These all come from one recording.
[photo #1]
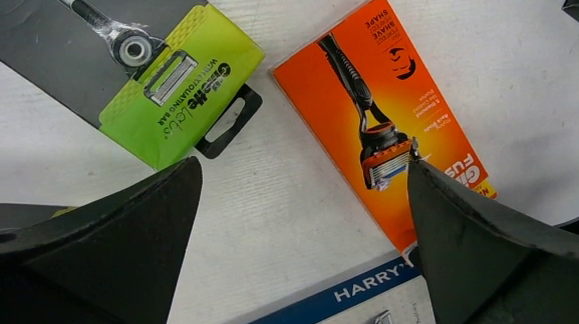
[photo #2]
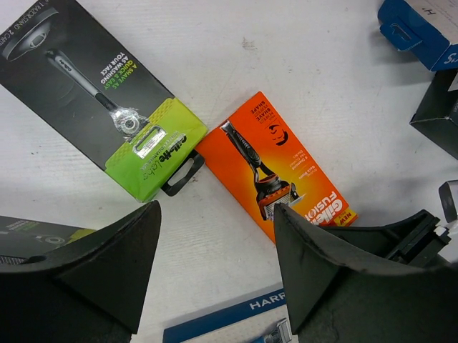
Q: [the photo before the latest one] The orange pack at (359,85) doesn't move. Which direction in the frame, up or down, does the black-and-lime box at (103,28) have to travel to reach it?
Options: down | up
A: down
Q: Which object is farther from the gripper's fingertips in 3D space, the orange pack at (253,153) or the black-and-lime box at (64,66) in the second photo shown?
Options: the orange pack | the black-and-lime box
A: the black-and-lime box
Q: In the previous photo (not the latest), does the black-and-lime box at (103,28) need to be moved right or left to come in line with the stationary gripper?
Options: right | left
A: right
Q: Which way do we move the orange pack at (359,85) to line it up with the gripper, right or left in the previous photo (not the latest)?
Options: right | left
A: left
